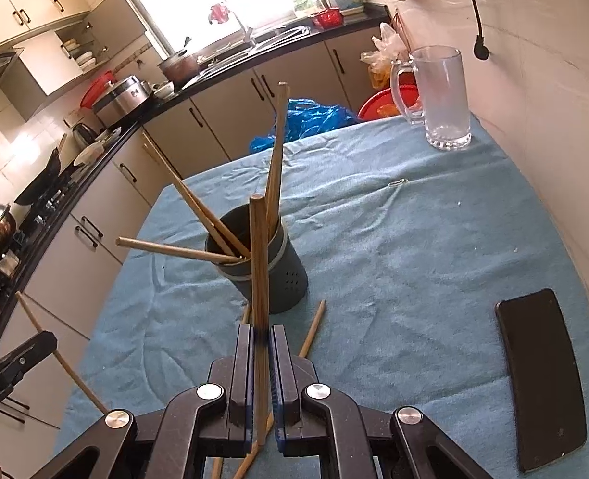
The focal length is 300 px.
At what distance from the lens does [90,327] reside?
0.914 meters

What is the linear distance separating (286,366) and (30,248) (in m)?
1.221

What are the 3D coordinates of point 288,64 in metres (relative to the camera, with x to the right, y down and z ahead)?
(-0.005, -0.829, 1.224)

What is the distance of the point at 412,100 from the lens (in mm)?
807

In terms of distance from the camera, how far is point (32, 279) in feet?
2.347

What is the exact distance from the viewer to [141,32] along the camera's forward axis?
142.9 cm

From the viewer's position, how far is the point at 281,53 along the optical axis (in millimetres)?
1187

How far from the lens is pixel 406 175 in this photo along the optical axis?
0.394 meters

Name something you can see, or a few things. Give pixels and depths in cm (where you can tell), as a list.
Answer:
- phone (542,381)
- mug (443,101): 36.0 cm
- holder (286,270): 29.0 cm

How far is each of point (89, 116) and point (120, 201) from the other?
36.49 inches

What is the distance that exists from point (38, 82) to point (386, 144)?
5.588 feet

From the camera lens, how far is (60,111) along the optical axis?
4.462ft

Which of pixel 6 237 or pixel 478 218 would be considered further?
pixel 6 237

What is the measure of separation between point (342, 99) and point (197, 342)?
1351 mm

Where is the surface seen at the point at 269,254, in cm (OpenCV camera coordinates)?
(-2.2, 1.3, 26.4)

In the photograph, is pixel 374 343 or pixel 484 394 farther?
pixel 374 343

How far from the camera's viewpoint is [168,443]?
0.162 ft

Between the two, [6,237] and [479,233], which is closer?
[479,233]
